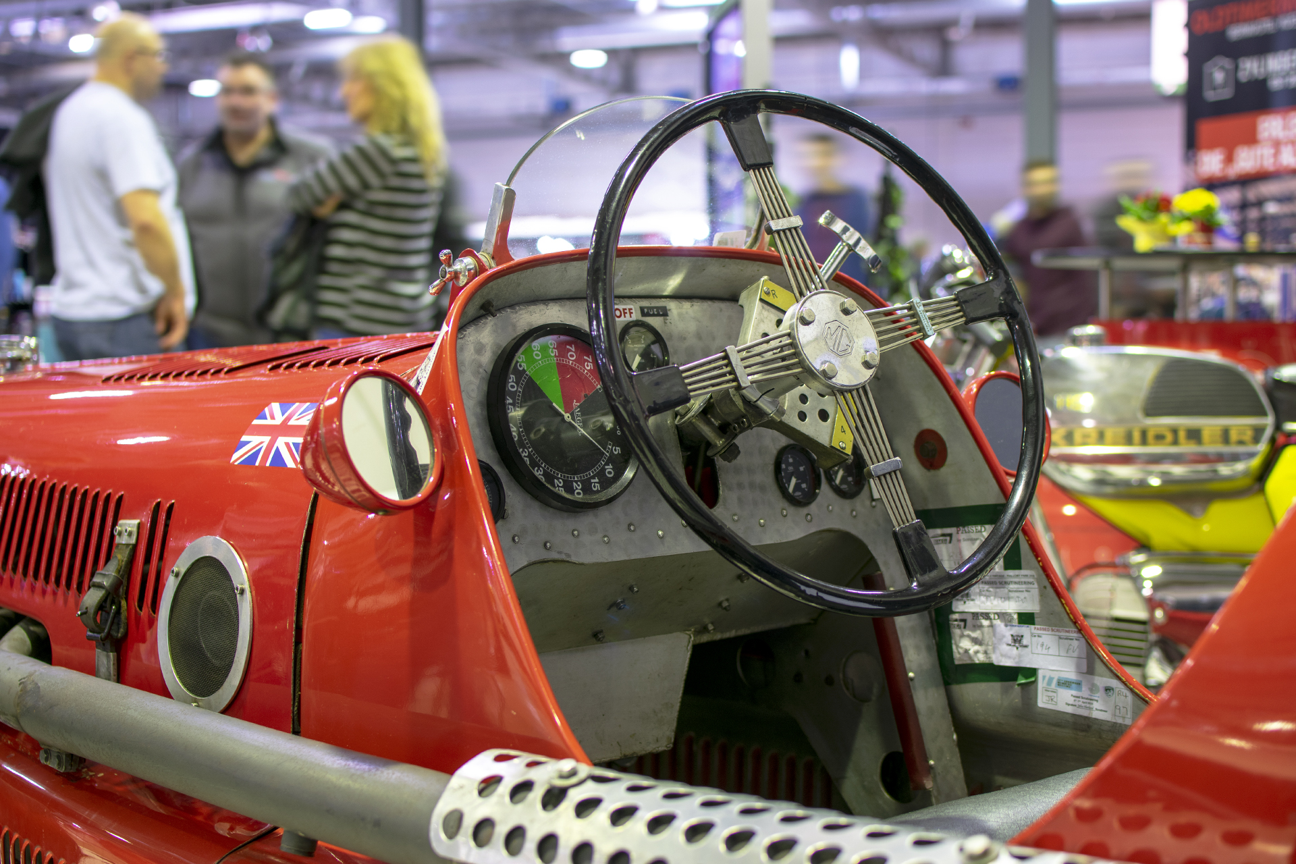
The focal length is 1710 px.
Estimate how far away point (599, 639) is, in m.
1.61
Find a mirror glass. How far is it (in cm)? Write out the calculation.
Location: (387, 438)
Edge pixels: (363, 379), (411, 499)
Size in the image = sqrt((411 - 363)**2 + (499 - 379)**2) = 129 px
Real size ~ 10.2 cm
Depth = focal length * real size / size in the image = 1710 * 10.2 / 129 = 135.2 cm
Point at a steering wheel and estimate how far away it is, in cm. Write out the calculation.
Location: (815, 355)
Edge pixels: (671, 114), (952, 596)
Size in the image = sqrt((952 - 671)**2 + (596 - 114)**2) = 558 px
Real size ~ 45.2 cm
Depth = focal length * real size / size in the image = 1710 * 45.2 / 558 = 138.5 cm
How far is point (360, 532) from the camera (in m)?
1.39
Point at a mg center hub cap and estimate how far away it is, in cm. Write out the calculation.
Location: (832, 341)
Edge pixels: (808, 294), (857, 389)
Size in the image = sqrt((857 - 808)**2 + (389 - 294)**2) = 107 px
Real size ~ 8.6 cm
Depth = focal length * real size / size in the image = 1710 * 8.6 / 107 = 137.4 cm
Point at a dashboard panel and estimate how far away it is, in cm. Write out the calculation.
Location: (639, 525)
Edge pixels: (472, 432), (1001, 501)
Size in the image = sqrt((1001 - 472)**2 + (501 - 432)**2) = 533 px
Real size ~ 48.9 cm
Depth = focal length * real size / size in the image = 1710 * 48.9 / 533 = 156.9 cm
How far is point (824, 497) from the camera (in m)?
1.61
